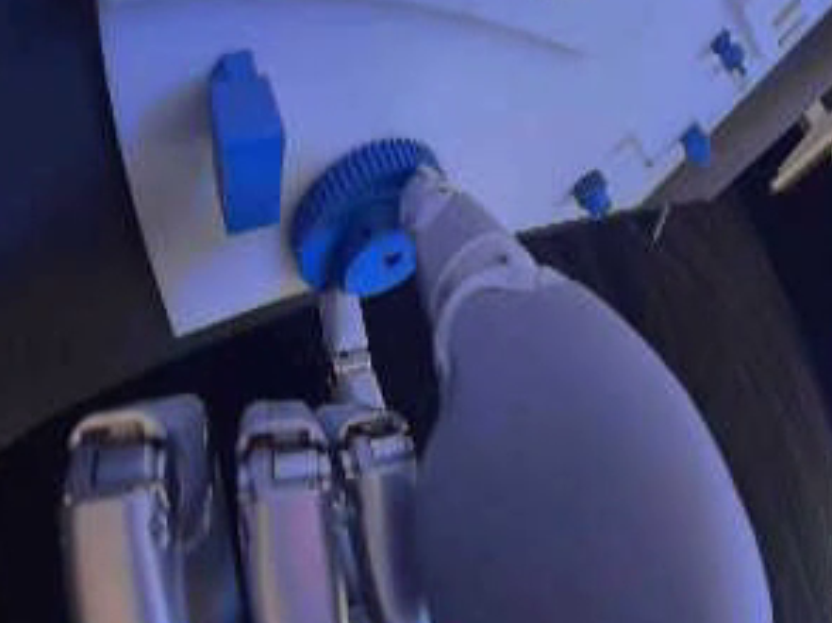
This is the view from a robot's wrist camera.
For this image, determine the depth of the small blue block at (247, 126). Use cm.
about 5.6 centimetres
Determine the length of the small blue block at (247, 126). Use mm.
about 30 millimetres
